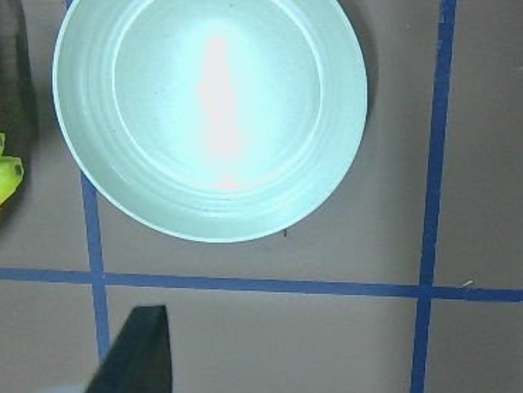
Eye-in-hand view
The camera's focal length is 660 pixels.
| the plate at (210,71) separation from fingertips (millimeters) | 296 |
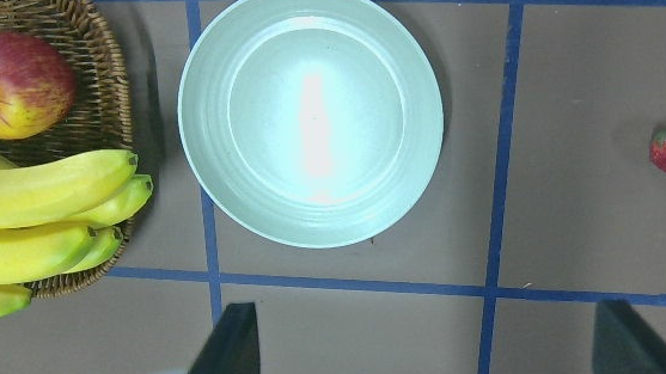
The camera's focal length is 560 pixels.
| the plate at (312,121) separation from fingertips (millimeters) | 291 |
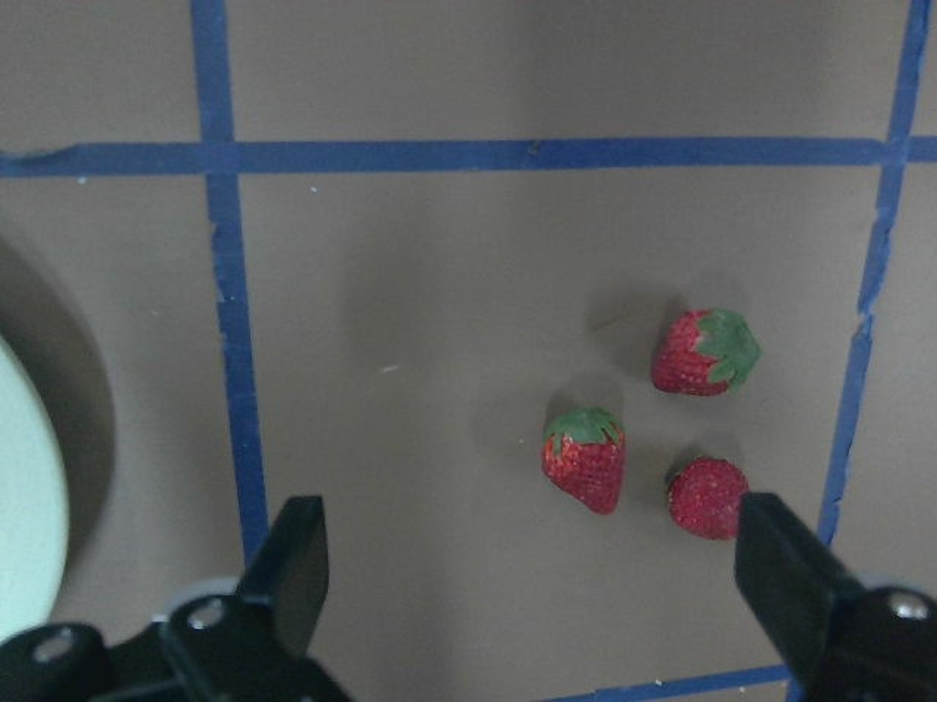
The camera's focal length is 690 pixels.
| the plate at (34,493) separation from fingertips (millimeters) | 160 |
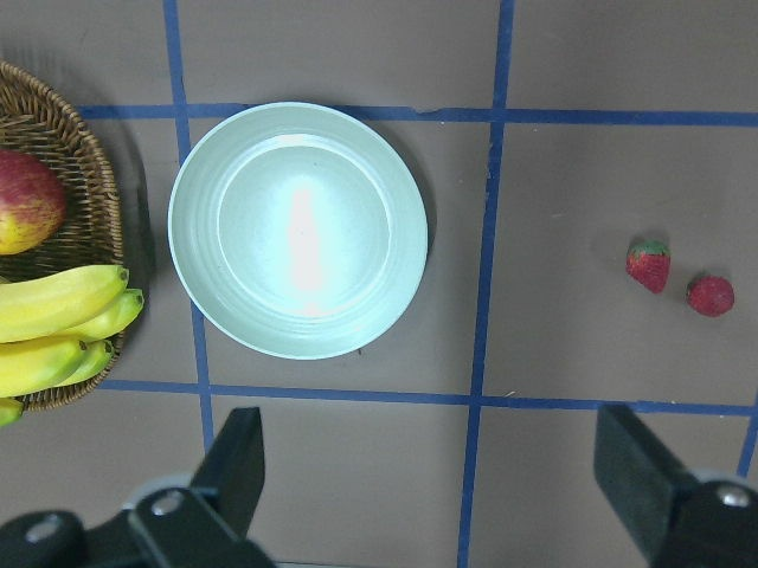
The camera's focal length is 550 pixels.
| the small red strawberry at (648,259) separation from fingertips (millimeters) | 314 |
